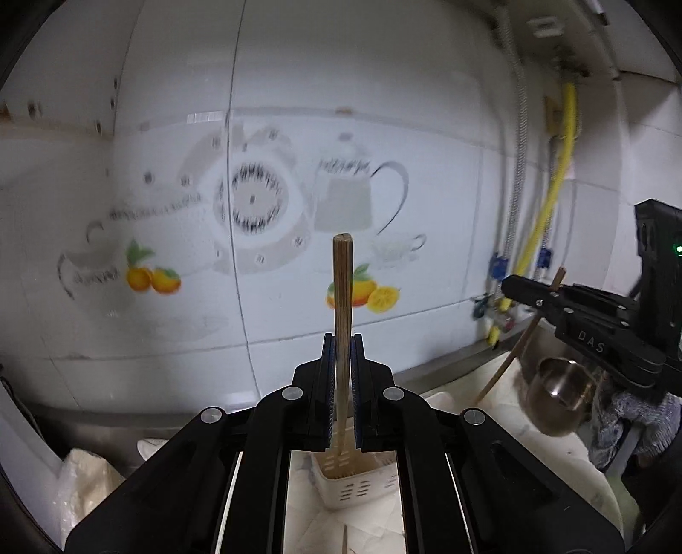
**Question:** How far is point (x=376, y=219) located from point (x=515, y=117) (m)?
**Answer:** 0.33

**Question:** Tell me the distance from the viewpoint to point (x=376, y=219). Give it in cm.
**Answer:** 29

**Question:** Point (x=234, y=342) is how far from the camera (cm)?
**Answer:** 28

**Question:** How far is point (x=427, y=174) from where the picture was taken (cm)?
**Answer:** 29

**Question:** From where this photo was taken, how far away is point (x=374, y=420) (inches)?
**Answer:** 3

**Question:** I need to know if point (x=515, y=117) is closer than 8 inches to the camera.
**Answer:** No.

